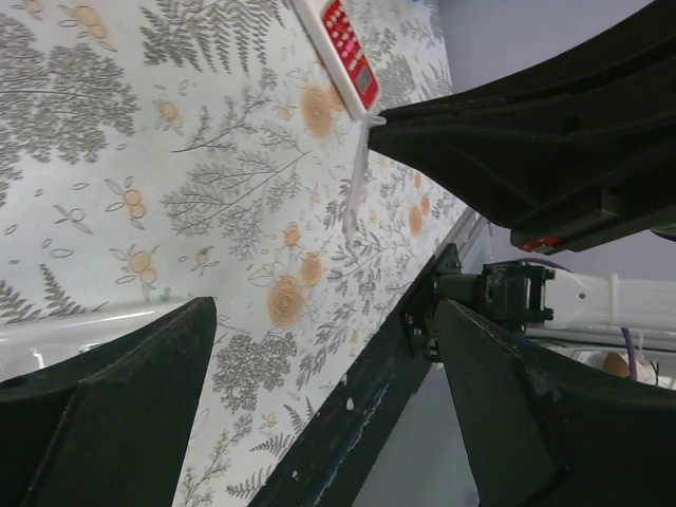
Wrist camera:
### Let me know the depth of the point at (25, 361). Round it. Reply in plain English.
The distance between the lens and the point at (25, 361) is 18 cm.

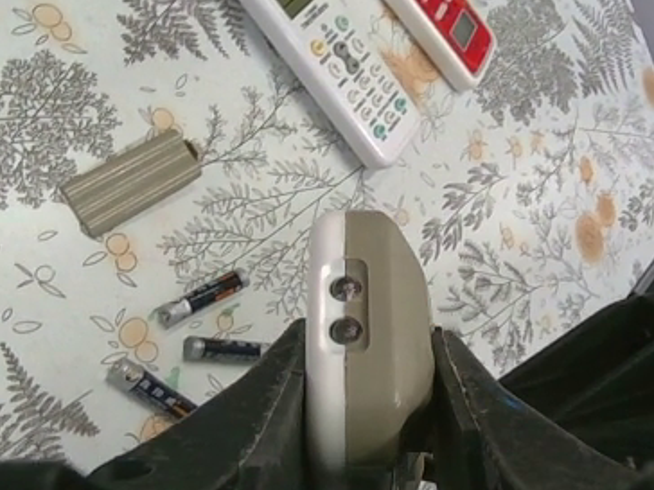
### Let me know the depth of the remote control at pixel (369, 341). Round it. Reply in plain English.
The distance between the lens and the remote control at pixel (369, 341) is 11 cm.

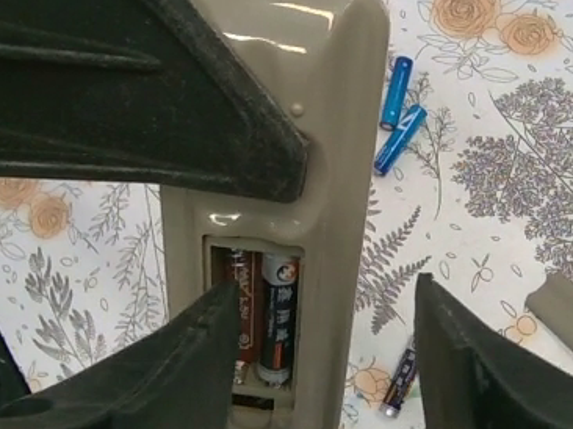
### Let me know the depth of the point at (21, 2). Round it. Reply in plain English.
The distance between the lens and the point at (21, 2) is 11 cm.

